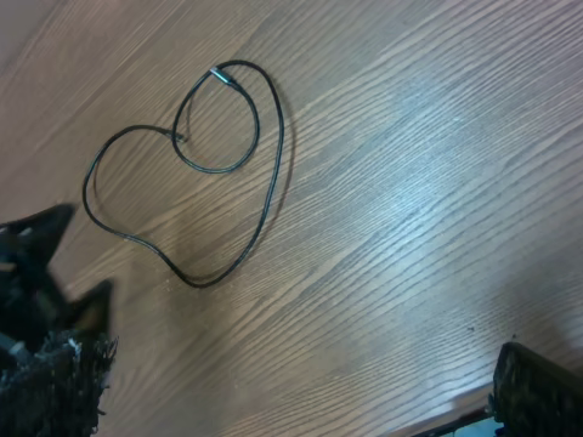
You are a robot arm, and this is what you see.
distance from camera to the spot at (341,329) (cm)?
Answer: 43.8cm.
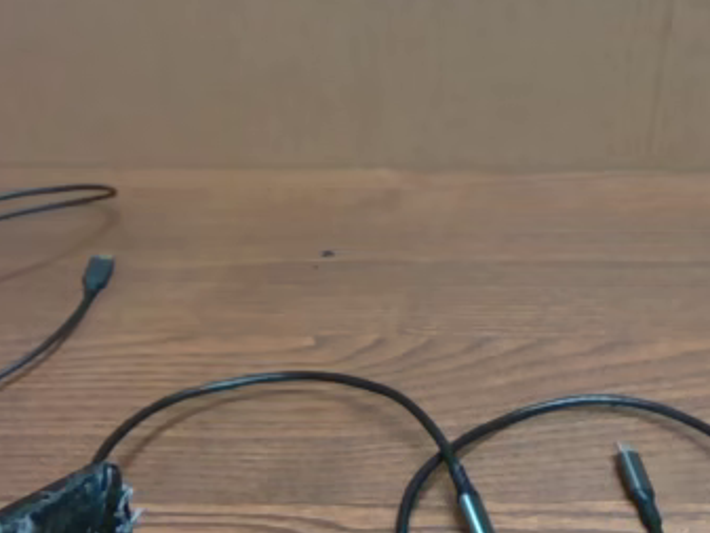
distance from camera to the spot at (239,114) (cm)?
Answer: 62.5cm.
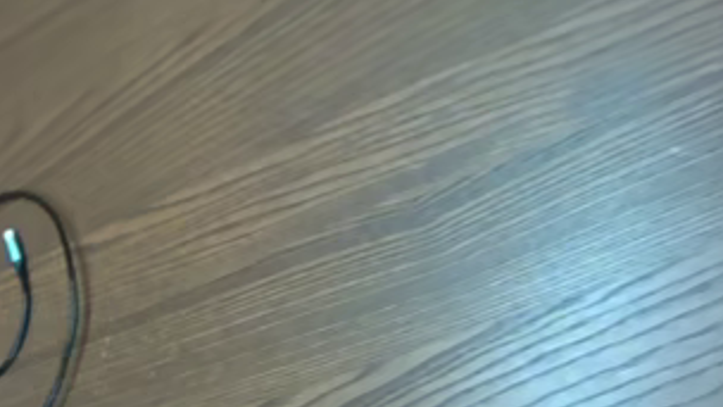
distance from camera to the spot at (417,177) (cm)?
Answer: 49.6cm.
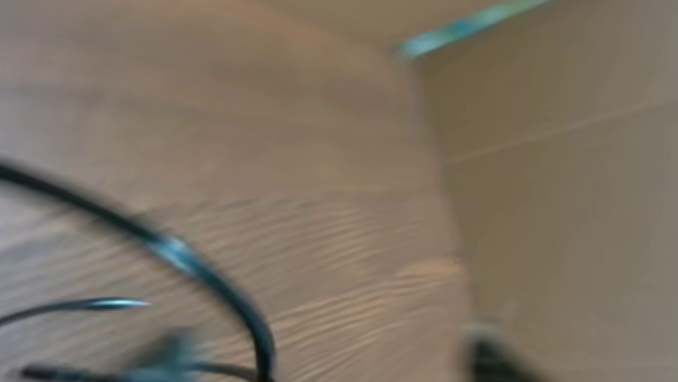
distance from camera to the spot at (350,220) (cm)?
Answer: 64.2cm.
